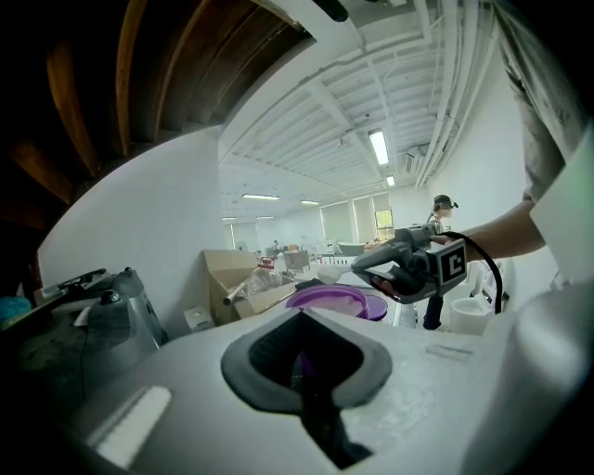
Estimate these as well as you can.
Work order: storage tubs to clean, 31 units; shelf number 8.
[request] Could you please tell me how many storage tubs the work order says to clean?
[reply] 31 units
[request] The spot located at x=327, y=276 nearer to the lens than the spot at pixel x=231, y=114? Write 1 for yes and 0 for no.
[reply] 1
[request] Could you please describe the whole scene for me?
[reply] This is a fisheye view of a large, bright room with white walls, a white ceiling with exposed beams and pipes, and long ceiling lights. An open cardboard box and purple round containers sit in the middle, with a person's arm and a dark handheld device on the right. Another person wearing something on their head is further back, and windows can be seen at the far end.
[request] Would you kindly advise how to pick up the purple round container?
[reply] Grip it gently by its rim and keep it level, in case there is anything inside.
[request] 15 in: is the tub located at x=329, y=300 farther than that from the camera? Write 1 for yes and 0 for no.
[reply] 0
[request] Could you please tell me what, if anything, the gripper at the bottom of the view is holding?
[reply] The gripper at the bottom of the view does not appear to be holding anything that can be clearly made out.
